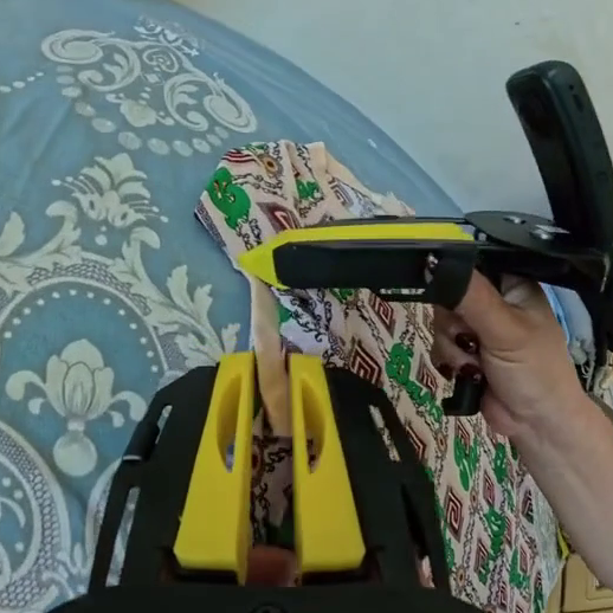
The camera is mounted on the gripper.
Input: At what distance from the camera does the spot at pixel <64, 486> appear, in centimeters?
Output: 9.4cm
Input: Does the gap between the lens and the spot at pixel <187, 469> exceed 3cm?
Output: yep
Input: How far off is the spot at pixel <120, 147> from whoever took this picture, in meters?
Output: 0.195m
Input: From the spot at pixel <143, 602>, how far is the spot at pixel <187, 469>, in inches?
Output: 1.4in
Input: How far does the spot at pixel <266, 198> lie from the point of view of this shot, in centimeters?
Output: 24.5cm
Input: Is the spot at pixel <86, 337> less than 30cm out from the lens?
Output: yep
